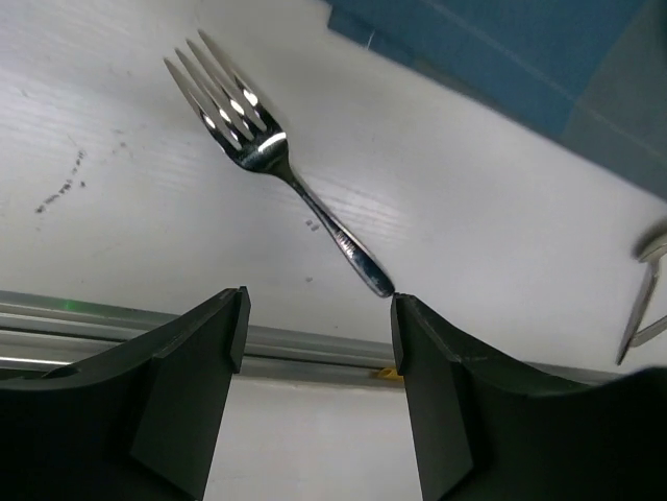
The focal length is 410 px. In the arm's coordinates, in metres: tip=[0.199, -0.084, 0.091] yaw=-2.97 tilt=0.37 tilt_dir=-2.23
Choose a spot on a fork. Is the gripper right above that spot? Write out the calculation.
Fork: pixel (223, 98)
Where the gripper would land: (277, 191)
Gap right in the picture ≈ -0.022 m
Gap up in the picture ≈ 0.051 m
Picture right, in the arm's axes = (cos(yaw), sin(yaw)) = (cos(-2.97), sin(-2.97)) = (-0.985, -0.171)
Picture up, in the arm's axes = (-sin(yaw), cos(yaw)) = (0.171, -0.985)
Move = gap right · picture right + gap up · picture up = -0.022 · (-0.985, -0.171) + 0.051 · (0.171, -0.985) = (0.030, -0.046) m
Target = tip + move = (0.199, -0.084) + (0.030, -0.046) = (0.229, -0.130) m
Length of the move = √(0.030² + (-0.046)²) = 0.055 m
Lined up (within 0.02 m)? 0.055 ≥ 0.02, so no
